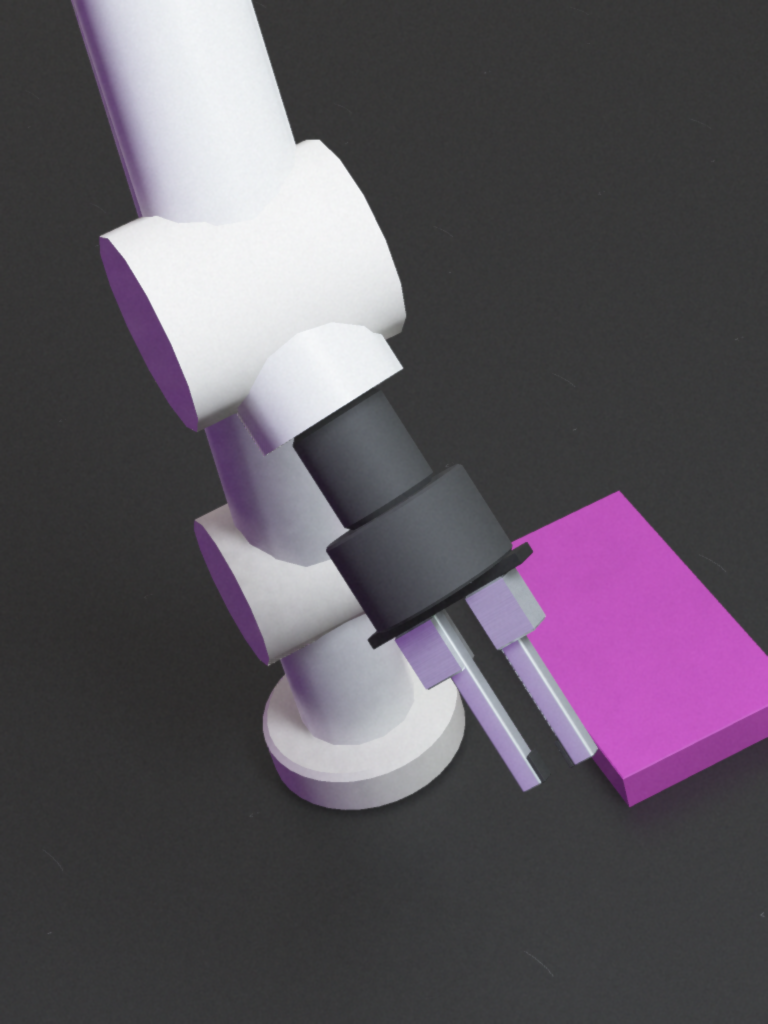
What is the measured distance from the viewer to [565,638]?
152.9cm

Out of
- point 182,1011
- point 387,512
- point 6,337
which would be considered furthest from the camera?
point 6,337

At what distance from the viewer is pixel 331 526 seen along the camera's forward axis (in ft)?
4.484

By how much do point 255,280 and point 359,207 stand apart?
0.058 m

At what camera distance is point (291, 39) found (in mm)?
2253

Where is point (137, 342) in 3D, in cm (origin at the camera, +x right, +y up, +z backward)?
(-11.7, 8.1, -110.6)

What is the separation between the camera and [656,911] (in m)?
1.383

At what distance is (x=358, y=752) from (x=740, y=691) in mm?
245

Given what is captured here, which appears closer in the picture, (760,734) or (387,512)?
(387,512)

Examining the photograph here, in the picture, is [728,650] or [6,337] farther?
[6,337]

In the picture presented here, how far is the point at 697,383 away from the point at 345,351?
73.5 centimetres

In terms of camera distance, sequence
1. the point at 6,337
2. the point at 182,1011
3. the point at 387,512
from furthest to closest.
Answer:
1. the point at 6,337
2. the point at 182,1011
3. the point at 387,512

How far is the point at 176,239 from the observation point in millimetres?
1030

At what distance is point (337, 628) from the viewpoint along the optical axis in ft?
4.670

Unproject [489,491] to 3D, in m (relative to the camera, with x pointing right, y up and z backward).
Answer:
(0.077, 0.015, -1.697)

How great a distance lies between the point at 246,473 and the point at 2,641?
1.438ft

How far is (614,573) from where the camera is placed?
1.564 m

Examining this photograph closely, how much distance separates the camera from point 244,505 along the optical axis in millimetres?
1350

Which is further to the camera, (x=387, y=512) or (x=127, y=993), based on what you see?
(x=127, y=993)

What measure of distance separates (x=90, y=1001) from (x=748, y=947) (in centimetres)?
40.3

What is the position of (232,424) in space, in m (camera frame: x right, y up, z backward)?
(-0.084, 0.049, -1.290)

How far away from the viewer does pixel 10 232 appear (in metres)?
2.106

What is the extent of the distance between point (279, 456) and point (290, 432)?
260 mm
